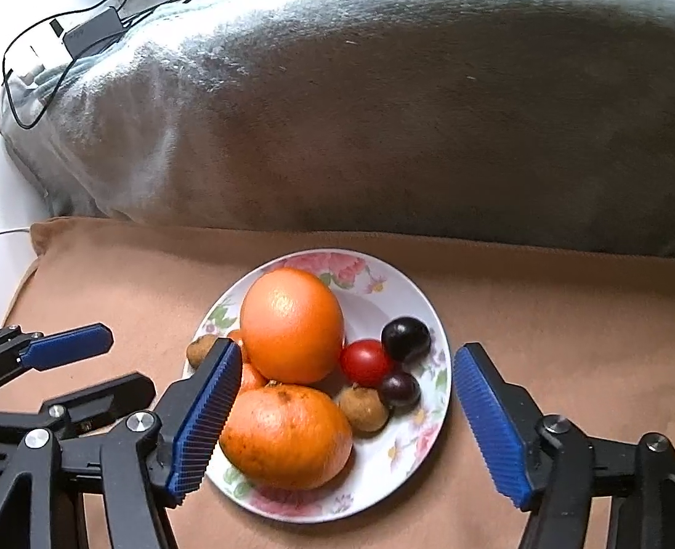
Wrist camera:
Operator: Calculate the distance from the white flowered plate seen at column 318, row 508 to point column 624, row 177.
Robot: Approximately 9.6 inches.
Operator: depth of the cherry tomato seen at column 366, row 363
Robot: I'd estimate 8.5 inches.
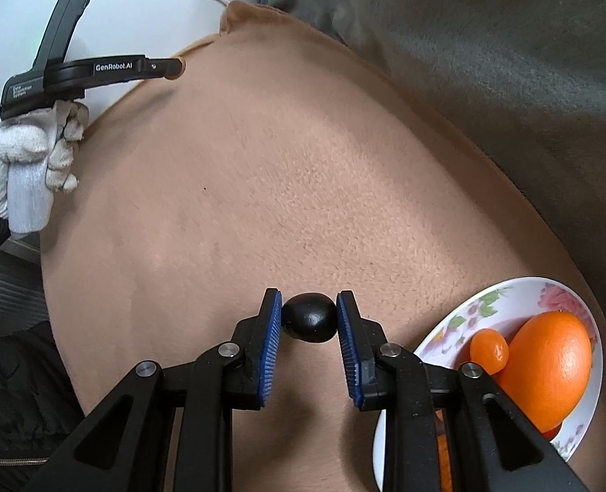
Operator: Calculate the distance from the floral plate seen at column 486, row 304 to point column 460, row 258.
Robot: Approximately 1.7 inches.
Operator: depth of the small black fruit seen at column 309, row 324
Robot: I'd estimate 4.5 inches.
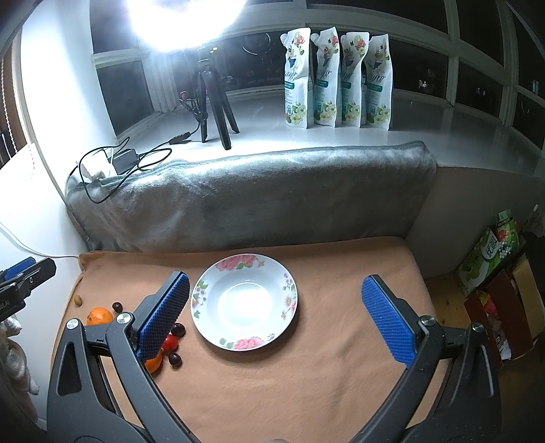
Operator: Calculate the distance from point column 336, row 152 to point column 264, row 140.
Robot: Approximately 5.9 inches.
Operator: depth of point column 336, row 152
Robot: I'd estimate 12.0 inches.
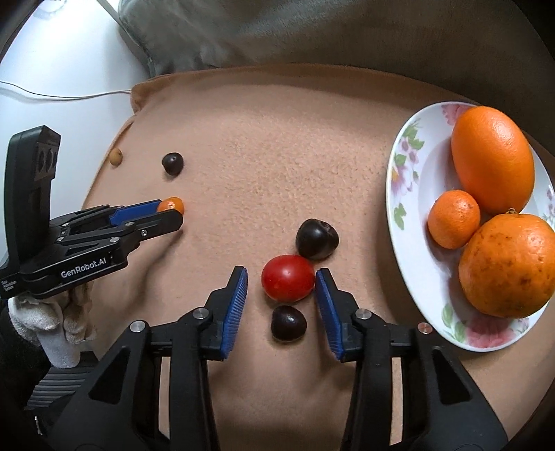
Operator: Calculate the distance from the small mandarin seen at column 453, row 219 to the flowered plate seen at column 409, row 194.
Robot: Approximately 1.3 inches.
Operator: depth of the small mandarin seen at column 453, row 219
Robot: I'd estimate 3.5 inches.
